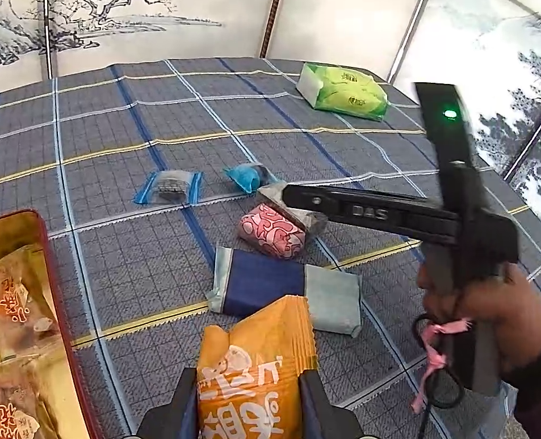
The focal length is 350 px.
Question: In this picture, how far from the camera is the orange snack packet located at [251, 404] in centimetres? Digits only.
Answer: 9.2

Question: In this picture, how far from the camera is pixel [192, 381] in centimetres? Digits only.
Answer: 9.9

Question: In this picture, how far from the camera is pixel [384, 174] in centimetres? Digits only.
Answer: 45.2

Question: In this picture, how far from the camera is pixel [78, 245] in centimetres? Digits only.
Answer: 26.1

